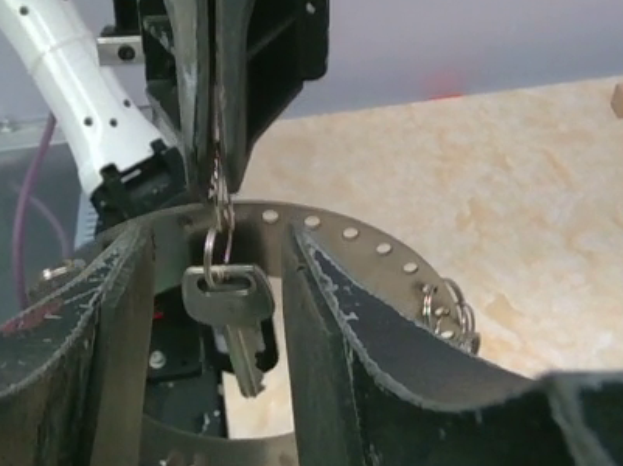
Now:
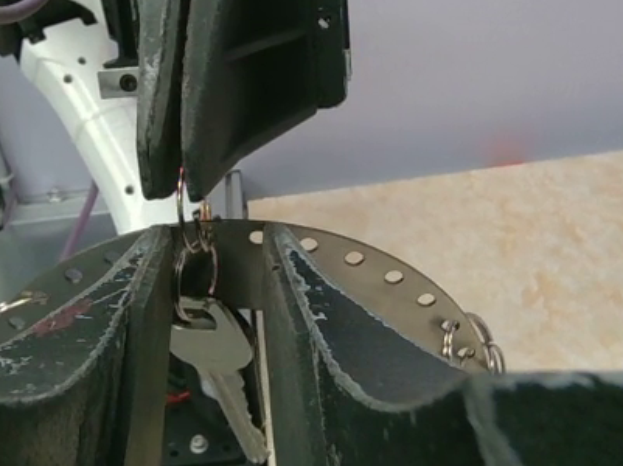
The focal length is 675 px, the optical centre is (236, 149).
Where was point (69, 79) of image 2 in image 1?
[25, 11]
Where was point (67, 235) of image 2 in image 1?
[25, 167]
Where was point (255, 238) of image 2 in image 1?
moved
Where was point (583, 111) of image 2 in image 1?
[518, 46]
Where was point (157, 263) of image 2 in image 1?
on the gripper
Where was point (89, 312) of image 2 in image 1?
on the gripper
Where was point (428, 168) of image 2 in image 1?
[371, 100]
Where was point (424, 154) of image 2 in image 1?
[369, 86]
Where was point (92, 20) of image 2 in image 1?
out of view
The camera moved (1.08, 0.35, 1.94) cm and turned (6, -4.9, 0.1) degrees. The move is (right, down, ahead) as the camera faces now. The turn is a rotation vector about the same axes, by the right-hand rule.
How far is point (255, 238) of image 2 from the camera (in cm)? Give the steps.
Match in image 1: it moved, so can't triangulate
Estimated depth ≈ 15.3 cm
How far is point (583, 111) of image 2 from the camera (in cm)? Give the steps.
Match in image 1: (518, 46)
Lens distortion: small
With the camera's turn undone = (518, 46) rotated by (-6, 4.9, -0.1) degrees = (585, 114)
Shift in y = 114 − 111 = 3 px, too small to triangulate
Estimated depth ≈ 81.8 cm
